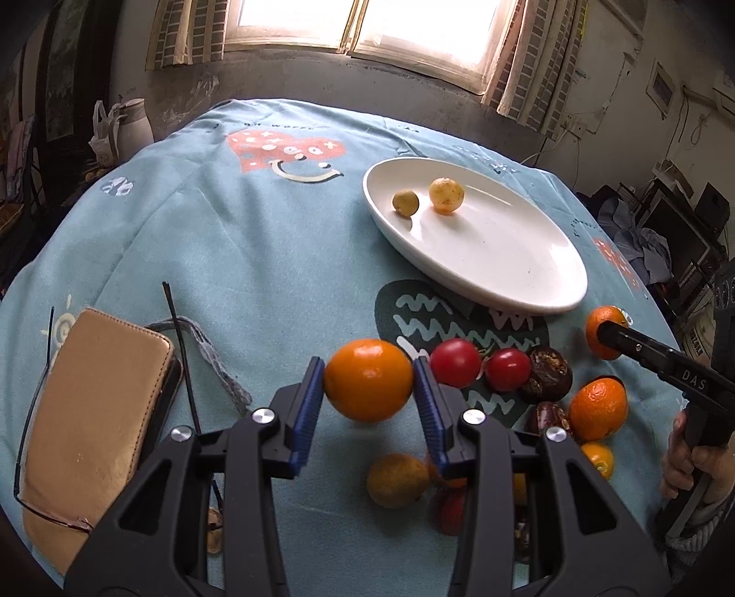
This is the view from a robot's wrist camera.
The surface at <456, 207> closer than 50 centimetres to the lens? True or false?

true

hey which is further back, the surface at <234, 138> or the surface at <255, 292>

the surface at <234, 138>

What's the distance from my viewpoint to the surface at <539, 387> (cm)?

about 15.4 centimetres

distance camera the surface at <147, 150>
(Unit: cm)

about 24.4 centimetres

